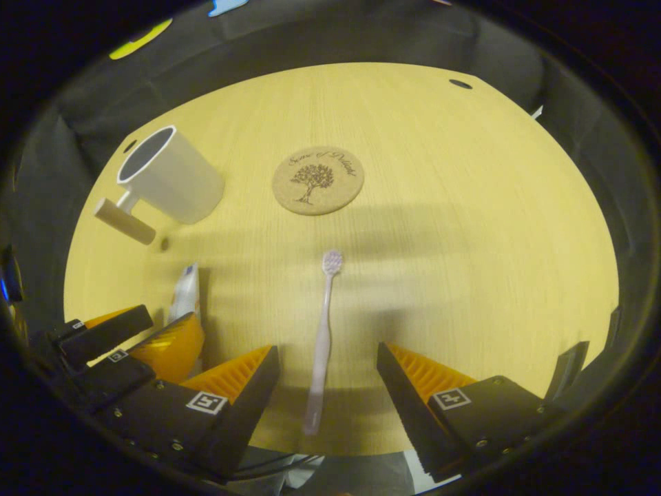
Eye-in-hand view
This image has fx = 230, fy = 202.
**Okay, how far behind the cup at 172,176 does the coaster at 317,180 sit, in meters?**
0.059 meters behind.

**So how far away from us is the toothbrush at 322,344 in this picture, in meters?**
0.152 meters from the camera.

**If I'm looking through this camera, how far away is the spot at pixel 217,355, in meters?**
About 0.160 meters.

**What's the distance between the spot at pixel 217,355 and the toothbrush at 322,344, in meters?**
Around 0.101 meters.

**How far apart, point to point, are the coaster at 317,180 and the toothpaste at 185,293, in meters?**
~0.174 meters

